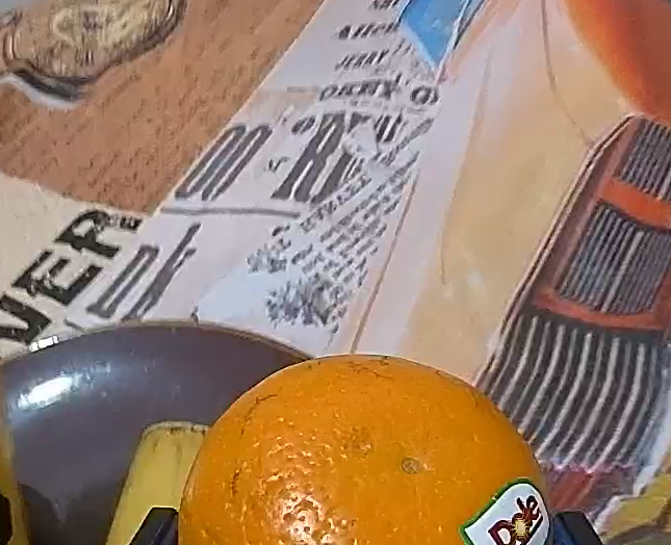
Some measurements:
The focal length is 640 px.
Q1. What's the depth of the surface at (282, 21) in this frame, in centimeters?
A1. 39.7 centimeters

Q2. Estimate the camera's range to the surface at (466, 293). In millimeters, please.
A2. 218 millimeters

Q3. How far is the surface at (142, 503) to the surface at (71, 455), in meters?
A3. 0.054 meters

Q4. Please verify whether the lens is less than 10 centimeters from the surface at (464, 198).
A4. No

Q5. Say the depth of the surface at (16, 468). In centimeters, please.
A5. 18.3 centimeters

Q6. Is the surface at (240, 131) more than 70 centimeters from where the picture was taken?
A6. No

